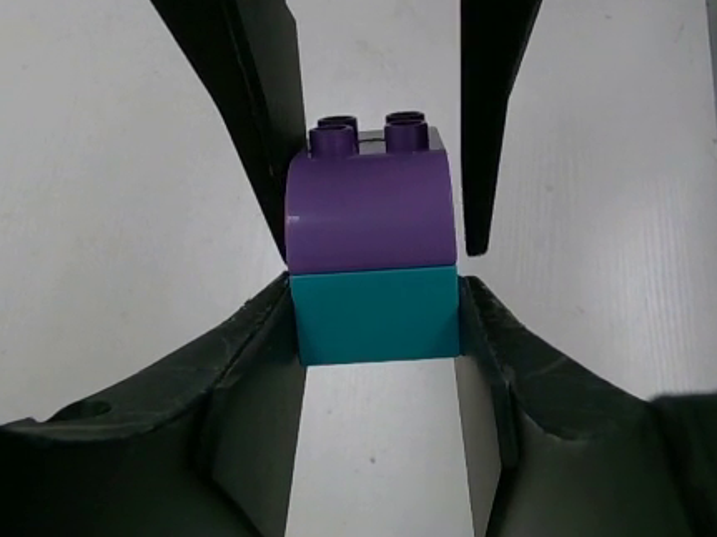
Query: The purple lego near (368, 200) — how wide is it in reality? Use centimeters. Just the number.
Result: 3.2
Query: How long is the teal brick in actual size? Use centimeters. Just the number.
Result: 3.1
